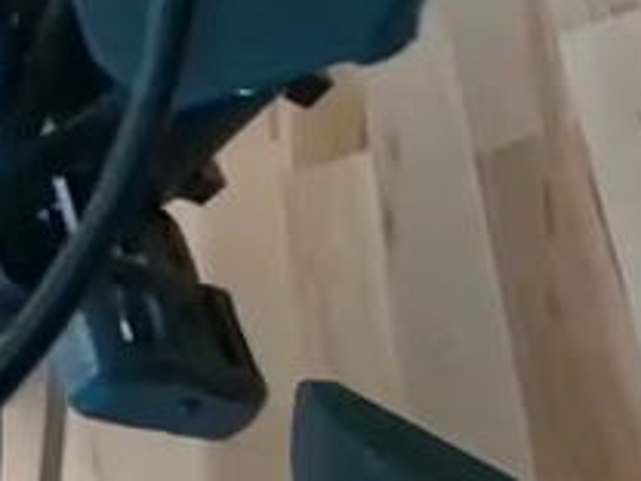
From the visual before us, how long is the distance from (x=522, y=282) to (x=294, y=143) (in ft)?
0.450

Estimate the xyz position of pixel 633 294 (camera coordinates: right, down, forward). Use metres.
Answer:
(0.114, 0.021, 0.415)

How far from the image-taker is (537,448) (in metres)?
0.398

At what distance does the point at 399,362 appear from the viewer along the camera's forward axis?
434mm

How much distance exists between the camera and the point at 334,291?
46.1 centimetres

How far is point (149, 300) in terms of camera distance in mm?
206

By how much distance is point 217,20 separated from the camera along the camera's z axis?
0.162m

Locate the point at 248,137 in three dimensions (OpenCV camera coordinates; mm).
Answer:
(-39, -53, 523)

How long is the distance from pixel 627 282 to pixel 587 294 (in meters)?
0.015

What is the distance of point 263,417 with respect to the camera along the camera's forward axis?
0.442 m

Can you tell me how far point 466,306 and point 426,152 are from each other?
0.081 meters

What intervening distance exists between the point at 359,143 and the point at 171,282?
29.2 centimetres

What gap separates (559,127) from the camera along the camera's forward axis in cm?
46.1

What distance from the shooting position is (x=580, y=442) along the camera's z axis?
15.51 inches

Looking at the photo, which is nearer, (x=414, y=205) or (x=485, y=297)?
(x=485, y=297)

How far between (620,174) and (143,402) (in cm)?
28.9

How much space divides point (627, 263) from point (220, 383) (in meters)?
0.248

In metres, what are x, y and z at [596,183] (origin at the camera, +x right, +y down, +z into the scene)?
(0.107, -0.023, 0.443)

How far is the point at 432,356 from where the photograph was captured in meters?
0.429
